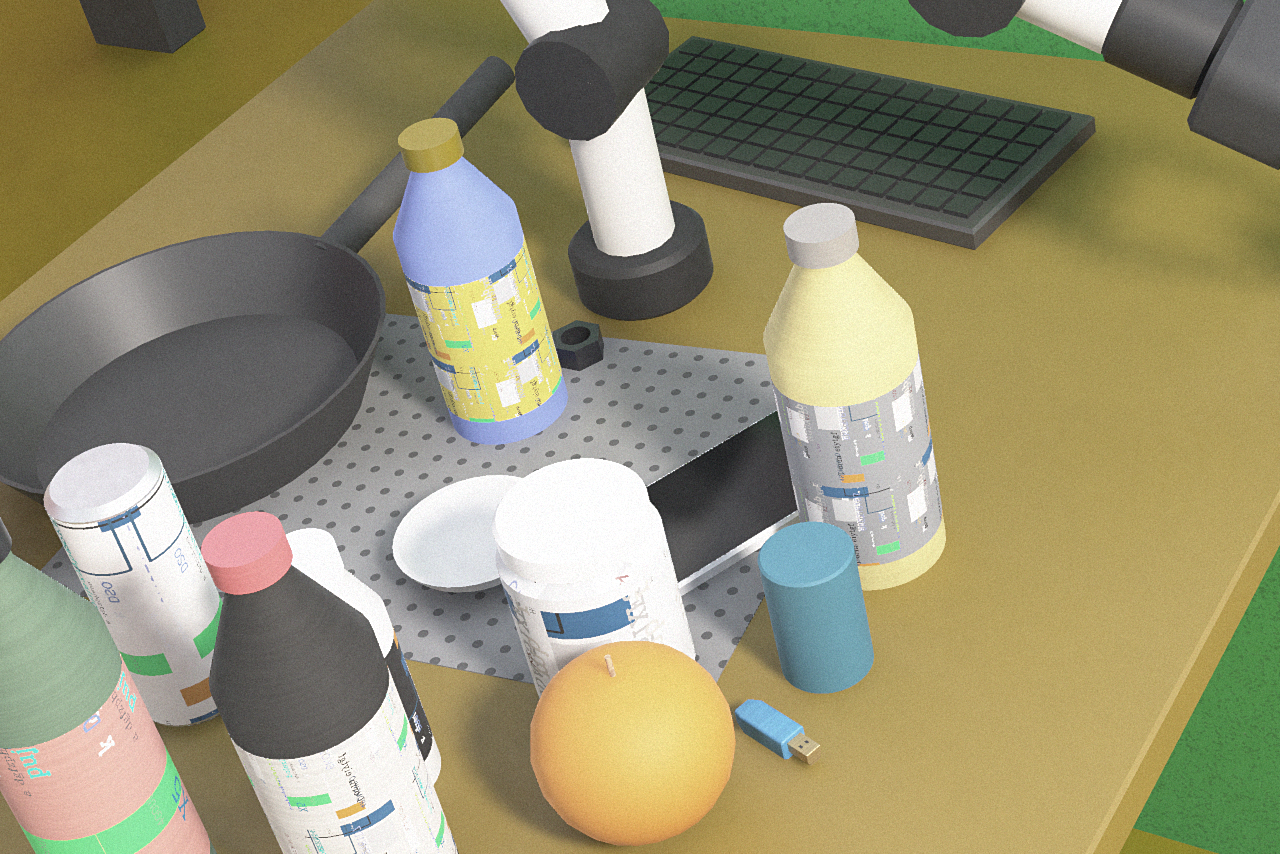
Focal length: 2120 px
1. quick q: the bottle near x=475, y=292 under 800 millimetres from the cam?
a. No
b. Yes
a
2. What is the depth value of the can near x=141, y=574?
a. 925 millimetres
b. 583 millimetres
a
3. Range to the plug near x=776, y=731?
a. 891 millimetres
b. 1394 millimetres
a
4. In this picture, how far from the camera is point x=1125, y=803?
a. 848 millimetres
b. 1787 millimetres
a
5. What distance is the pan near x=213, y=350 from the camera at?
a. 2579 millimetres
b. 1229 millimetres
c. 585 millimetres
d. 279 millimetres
b
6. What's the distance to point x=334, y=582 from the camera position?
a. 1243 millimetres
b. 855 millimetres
b
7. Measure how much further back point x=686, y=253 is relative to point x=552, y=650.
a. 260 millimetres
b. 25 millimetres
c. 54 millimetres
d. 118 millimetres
a
